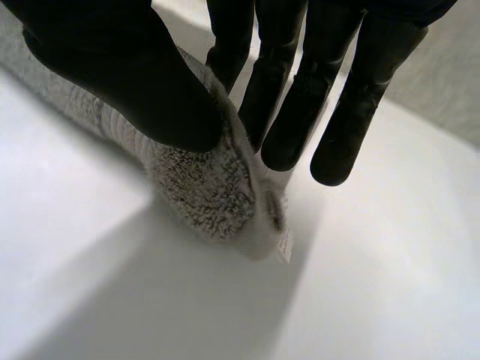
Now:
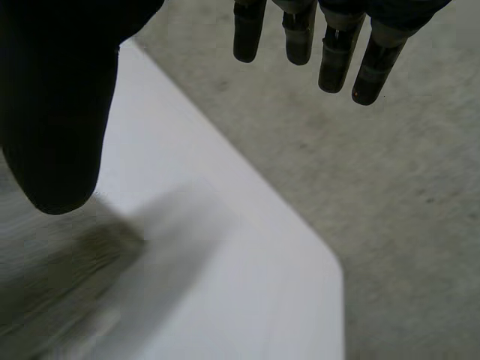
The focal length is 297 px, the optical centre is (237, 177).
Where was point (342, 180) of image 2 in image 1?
[468, 68]
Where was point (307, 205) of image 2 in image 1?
[432, 107]
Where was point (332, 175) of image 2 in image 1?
[456, 66]
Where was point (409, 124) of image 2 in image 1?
out of view
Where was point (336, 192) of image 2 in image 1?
[464, 83]
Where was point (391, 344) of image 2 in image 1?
out of view
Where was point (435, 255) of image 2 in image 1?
out of view
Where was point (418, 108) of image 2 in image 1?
out of view
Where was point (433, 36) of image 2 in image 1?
out of view
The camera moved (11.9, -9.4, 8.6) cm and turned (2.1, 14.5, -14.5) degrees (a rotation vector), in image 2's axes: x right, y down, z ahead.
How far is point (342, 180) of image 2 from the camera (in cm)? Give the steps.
In image 1: (468, 68)
Lens distortion: small
Without the rotation = (468, 68) rotated by (-2.1, -14.5, 14.5) degrees = (379, 138)
Shift in y = 138 - 180 = -42 px
Pixels from centre = 138 - 177 = -39 px
Depth = (focal length · move down - pixels from centre · move ahead) / shift = (297 · (-9.4) - (-39) · 8.6) / (-42) = (-2791.8 - (-335.4)) / (-42) = -2456.4 / (-42) = 58.5 cm
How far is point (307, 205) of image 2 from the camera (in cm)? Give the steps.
In image 1: (432, 107)
Lens distortion: small
Without the rotation = (432, 107) rotated by (-2.1, -14.5, 14.5) degrees = (346, 162)
Shift in y = 162 - 205 = -43 px
Pixels from centre = 162 - 177 = -15 px
Depth = (focal length · move down - pixels from centre · move ahead) / shift = (297 · (-9.4) - (-15) · 8.6) / (-43) = (-2791.8 - (-129)) / (-43) = -2662.8 / (-43) = 61.9 cm
